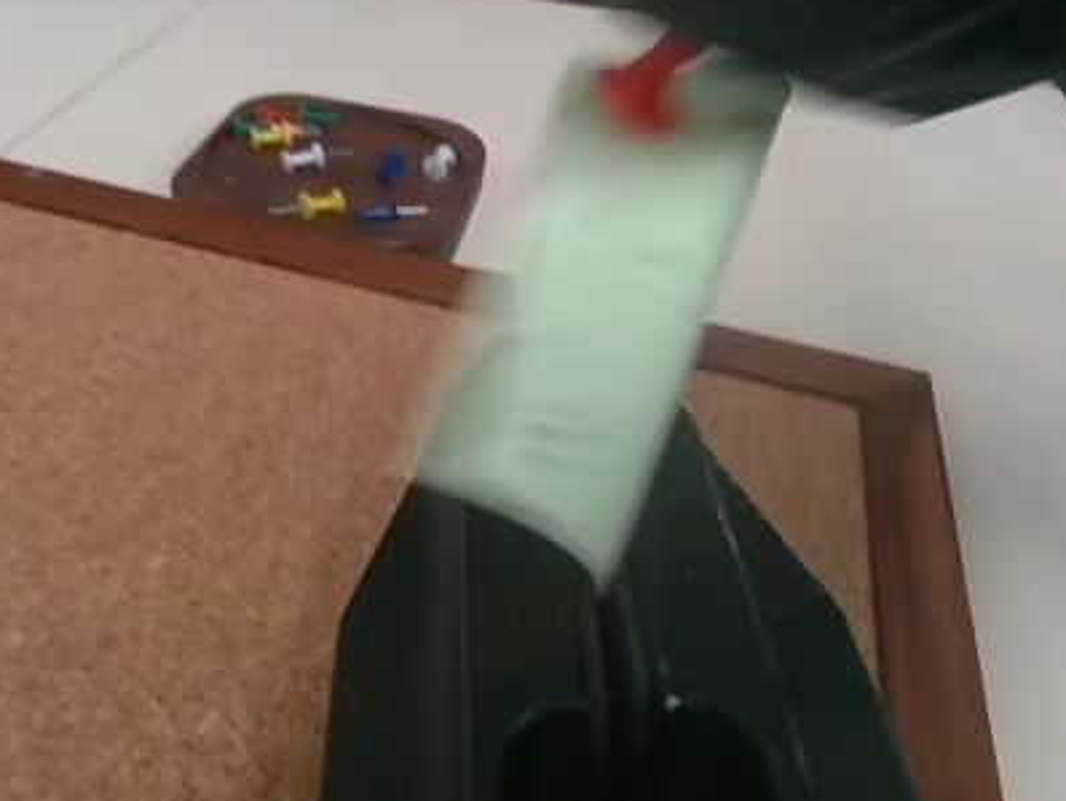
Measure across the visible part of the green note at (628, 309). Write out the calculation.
Real size ≈ 1.4 cm
Edges: (516, 268), (699, 335)
Apparent size = sqrt((699 - 516)^2 + (335 - 268)^2) = 195 px
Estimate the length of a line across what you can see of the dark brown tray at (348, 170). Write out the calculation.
Real size ≈ 8.8 cm
Edges: (204, 142), (474, 196)
Apparent size = sqrt((474 - 204)^2 + (196 - 142)^2) = 275 px
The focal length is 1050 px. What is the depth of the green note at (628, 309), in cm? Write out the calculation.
Depth = focal length * real size / apparent size = 1050 * 1.4 / 195 = 7.5 cm
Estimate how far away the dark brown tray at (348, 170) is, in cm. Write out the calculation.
Depth = focal length * real size / apparent size = 1050 * 8.8 / 275 = 33.6 cm
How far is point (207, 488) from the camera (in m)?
0.210
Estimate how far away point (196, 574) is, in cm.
19.2
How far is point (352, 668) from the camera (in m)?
0.062
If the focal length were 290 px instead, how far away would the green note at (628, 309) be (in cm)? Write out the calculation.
Depth = focal length * real size / apparent size = 290 * 1.4 / 195 = 2.1 cm
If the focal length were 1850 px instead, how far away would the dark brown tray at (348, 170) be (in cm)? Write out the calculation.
Depth = focal length * real size / apparent size = 1850 * 8.8 / 275 = 59.2 cm
